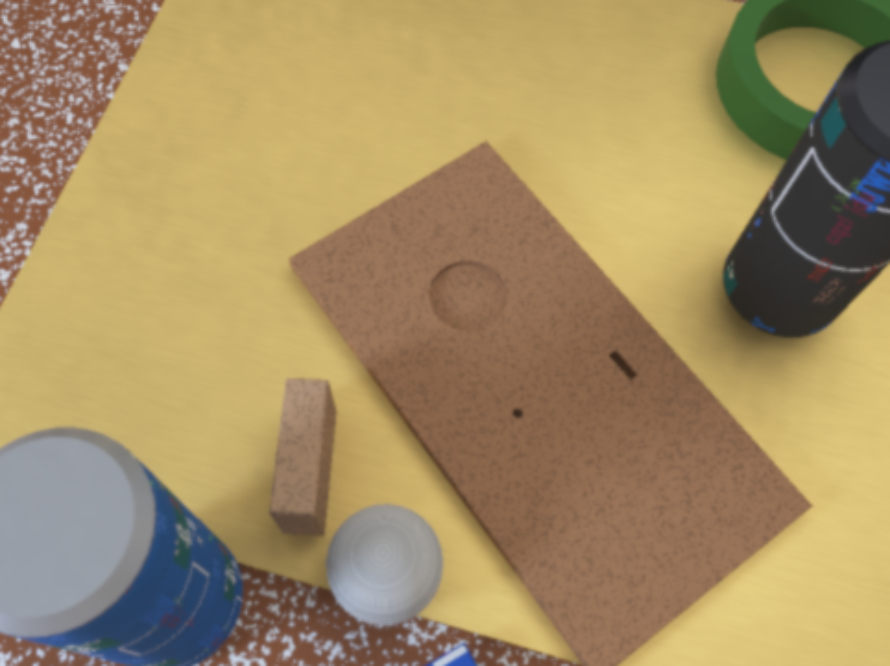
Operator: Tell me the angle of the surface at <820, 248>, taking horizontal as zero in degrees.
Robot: 90
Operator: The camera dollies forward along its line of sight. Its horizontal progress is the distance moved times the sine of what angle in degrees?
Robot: 24
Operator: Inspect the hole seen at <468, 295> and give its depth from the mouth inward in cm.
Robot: 0.4
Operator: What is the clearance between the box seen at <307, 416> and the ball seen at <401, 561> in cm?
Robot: 0.7
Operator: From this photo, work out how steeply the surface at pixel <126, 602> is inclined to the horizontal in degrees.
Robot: 89
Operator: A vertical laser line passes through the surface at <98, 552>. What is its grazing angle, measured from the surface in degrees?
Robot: 90
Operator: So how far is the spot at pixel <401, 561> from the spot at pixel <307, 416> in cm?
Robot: 6.5
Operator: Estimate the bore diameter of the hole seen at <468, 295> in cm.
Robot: 3.4
